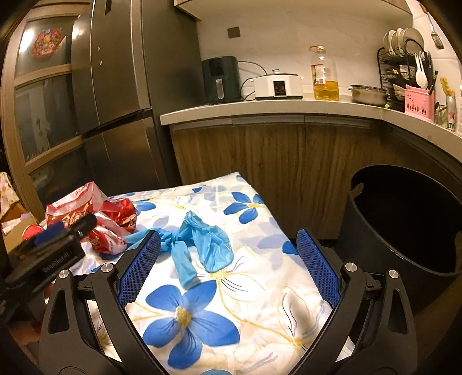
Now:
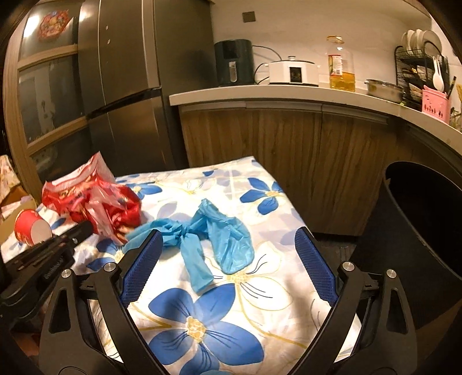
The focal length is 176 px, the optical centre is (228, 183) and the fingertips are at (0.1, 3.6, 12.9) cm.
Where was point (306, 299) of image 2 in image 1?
[278, 293]
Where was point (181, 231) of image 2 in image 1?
[171, 238]
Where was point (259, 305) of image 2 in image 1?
[236, 297]
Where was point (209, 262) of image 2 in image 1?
[195, 263]
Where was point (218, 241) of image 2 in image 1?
[201, 246]
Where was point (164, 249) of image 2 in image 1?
[160, 251]
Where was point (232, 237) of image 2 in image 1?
[213, 242]
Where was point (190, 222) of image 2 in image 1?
[179, 231]
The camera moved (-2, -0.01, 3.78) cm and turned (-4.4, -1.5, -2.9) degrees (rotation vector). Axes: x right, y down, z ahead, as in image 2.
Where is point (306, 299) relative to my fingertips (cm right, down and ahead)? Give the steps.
In image 1: (278, 293)
Lens distortion: too large to triangulate
Estimated depth ≈ 12.2 cm
Right of the camera ≈ 7.0 cm
Down from the camera ≈ 10.5 cm
From the fingertips = (right, down, depth) − fingertips = (7.0, 10.5, 12.2) − (0.1, 3.6, 12.9) = (6.9, 6.9, -0.7) cm
Is that point where the fingertips would close? no
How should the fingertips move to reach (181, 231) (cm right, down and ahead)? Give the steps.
In image 1: (171, 238)
Lens distortion: too large to triangulate
Estimated depth ≈ 17.7 cm
Right of the camera ≈ -5.0 cm
Down from the camera ≈ 5.1 cm
From the fingertips = (right, down, depth) − fingertips = (-5.0, 5.1, 17.7) − (0.1, 3.6, 12.9) = (-5.1, 1.5, 4.8) cm
Is that point where the fingertips would close? no
